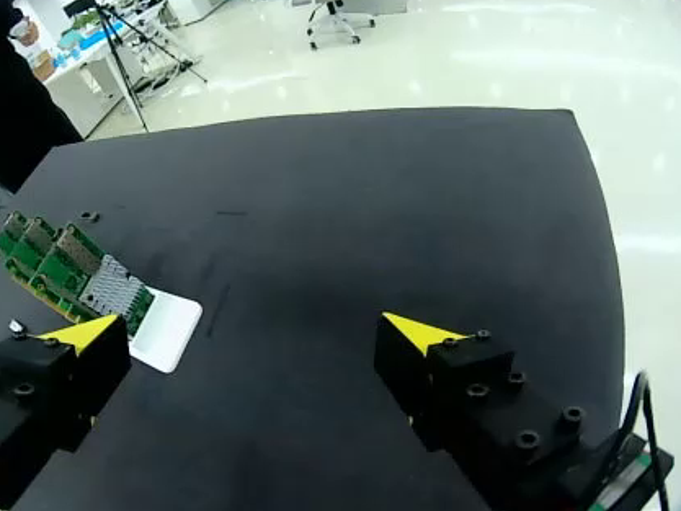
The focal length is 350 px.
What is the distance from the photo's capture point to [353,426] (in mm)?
235

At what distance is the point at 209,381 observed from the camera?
27.7 centimetres

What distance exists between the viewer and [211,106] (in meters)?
2.129

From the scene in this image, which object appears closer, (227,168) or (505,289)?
(505,289)

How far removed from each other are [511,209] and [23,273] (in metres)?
0.458

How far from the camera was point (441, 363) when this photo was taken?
8.0 centimetres

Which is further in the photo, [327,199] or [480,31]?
[480,31]

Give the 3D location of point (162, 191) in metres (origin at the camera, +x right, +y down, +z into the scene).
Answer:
(-0.250, -0.086, 0.436)

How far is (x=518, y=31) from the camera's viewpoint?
1.822 meters

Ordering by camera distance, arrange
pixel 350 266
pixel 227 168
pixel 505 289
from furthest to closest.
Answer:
pixel 227 168 > pixel 350 266 > pixel 505 289

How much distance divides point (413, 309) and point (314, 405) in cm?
10.7

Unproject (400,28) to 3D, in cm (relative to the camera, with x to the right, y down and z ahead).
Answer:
(53.9, -163.4, 215.1)

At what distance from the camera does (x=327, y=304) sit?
0.296 metres

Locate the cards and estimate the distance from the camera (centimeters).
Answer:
[62, 268], 20.4 centimeters

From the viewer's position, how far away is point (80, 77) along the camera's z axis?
81.92 inches

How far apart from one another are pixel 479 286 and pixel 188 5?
5005mm

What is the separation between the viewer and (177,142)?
1.643 ft

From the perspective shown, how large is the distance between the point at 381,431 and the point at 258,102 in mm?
2152
